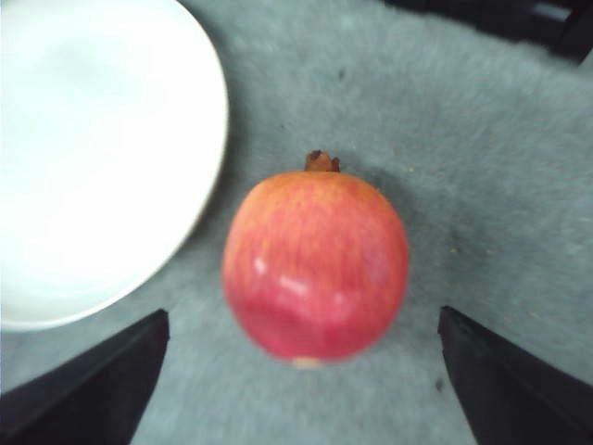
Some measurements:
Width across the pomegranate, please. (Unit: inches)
2.9 inches
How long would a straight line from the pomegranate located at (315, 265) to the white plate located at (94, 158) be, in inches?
6.8 inches
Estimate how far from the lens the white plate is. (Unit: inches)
9.7 inches
